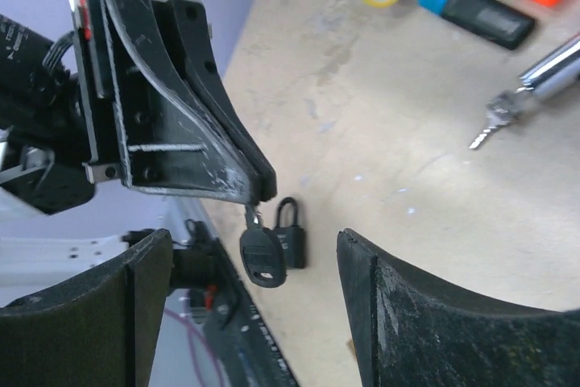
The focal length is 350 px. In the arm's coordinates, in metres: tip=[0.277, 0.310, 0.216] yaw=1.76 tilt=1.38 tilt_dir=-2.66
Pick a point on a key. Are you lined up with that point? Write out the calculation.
Key: at (265, 265)
Spot straight below the gripper: (269, 237)
Error right in the picture: about -0.008 m
Error up in the picture: about -0.011 m
Picture right, in the arm's axes = (cos(yaw), sin(yaw)) = (cos(1.76), sin(1.76)) = (-0.188, 0.982)
Picture up, in the arm's axes = (-sin(yaw), cos(yaw)) = (-0.982, -0.188)
Move = error right * picture right + error up * picture up = -0.008 * (-0.188, 0.982) + (-0.011) * (-0.982, -0.188) = (0.012, -0.006) m
Target = tip + move = (0.277, 0.310) + (0.012, -0.006) = (0.289, 0.304) m
Length of the move = sqrt(0.012^2 + (-0.006)^2) = 0.013 m
Lined up (within 0.02 m)? 0.013 < 0.02, so yes
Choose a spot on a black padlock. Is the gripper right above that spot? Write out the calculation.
Black padlock: at (291, 234)
Spot straight below the gripper: (269, 237)
Error right in the picture: about -0.187 m (as if seen from straight overhead; perspective puts the point's pixel right of the landing spot)
Error up in the picture: about 0.060 m
Picture right, in the arm's axes = (cos(yaw), sin(yaw)) = (cos(1.76), sin(1.76)) = (-0.188, 0.982)
Picture up, in the arm's axes = (-sin(yaw), cos(yaw)) = (-0.982, -0.188)
Move = error right * picture right + error up * picture up = -0.187 * (-0.188, 0.982) + 0.060 * (-0.982, -0.188) = (-0.024, -0.195) m
Target = tip + move = (0.277, 0.310) + (-0.024, -0.195) = (0.253, 0.115) m
Length of the move = sqrt((-0.024)^2 + (-0.195)^2) = 0.196 m
Lined up (within 0.02 m)? 0.196 >= 0.02, so no
